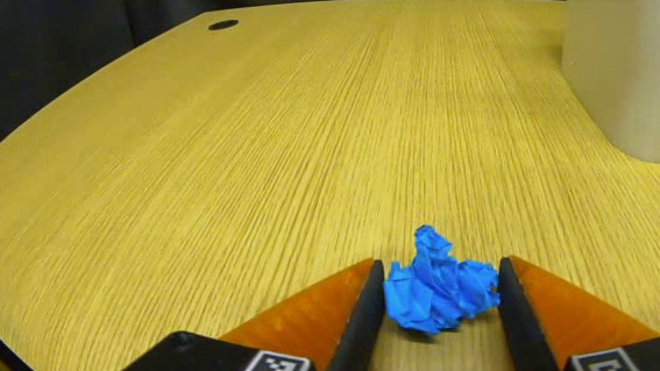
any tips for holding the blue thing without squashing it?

grip it lightly from the sides

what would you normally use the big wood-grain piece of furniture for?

it's a table, so it's for putting things on or working at.

How far apart are the wooden table at (227,155) and the blue crumpled paper at (440,292) in real space, point to point in millimetres? No need to be exact. Just the number.

174

Which of the blue crumpled paper at (440,292) and the wooden table at (227,155) is at the front, depth-wise?

blue crumpled paper

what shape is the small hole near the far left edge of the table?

it looks like a round hole, seen as a flat oval from this angle.

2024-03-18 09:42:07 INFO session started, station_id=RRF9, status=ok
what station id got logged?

the station id in the log is RRF9.

